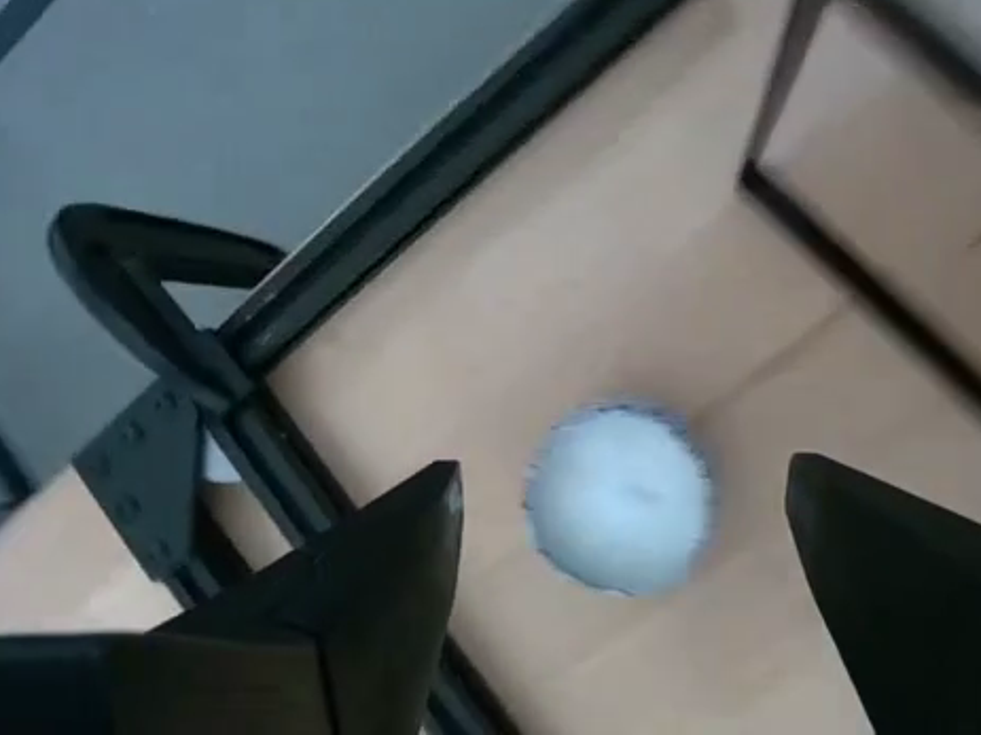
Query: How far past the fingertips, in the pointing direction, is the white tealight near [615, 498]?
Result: 8.6 cm
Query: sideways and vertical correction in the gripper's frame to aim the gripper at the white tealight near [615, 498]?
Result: right: 0.7 cm, down: 5.6 cm
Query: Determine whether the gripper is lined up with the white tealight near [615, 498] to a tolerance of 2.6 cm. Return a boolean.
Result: false
